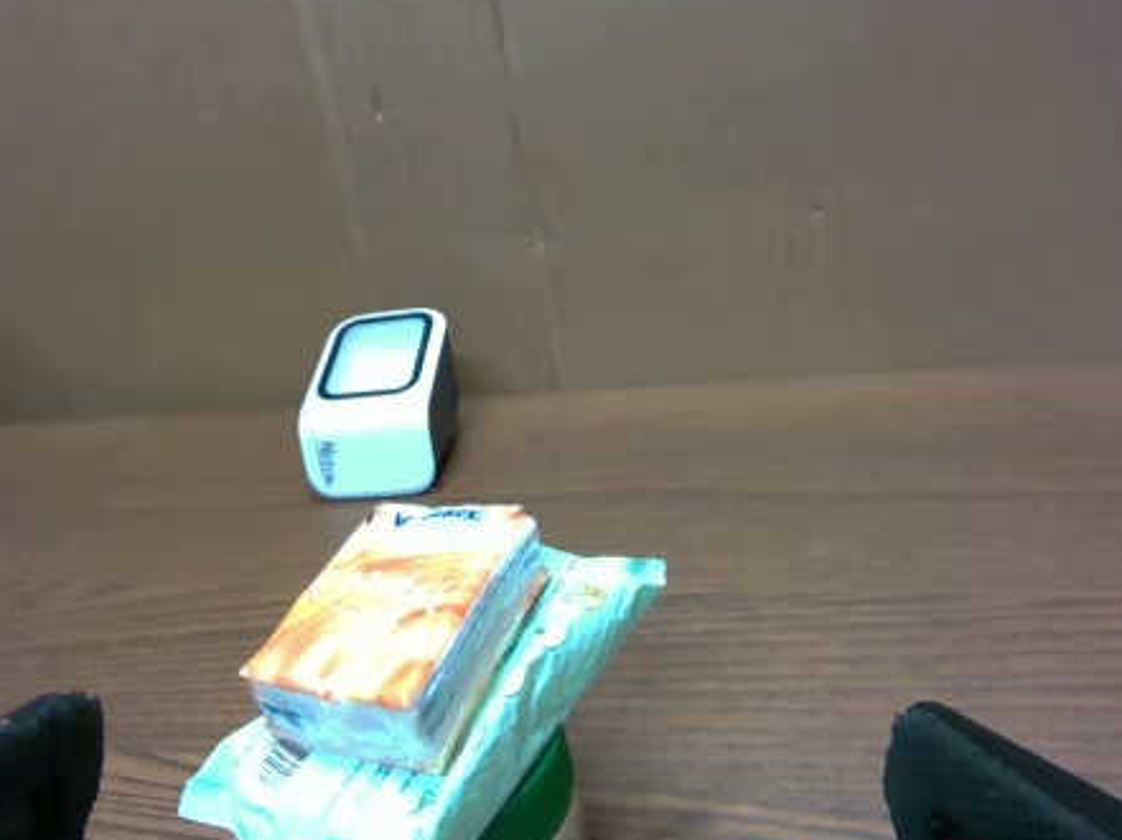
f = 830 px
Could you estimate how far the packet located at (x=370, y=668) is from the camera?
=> It's about 19.2 cm away.
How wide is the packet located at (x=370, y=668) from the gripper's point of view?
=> The packet located at (x=370, y=668): about 5.3 cm.
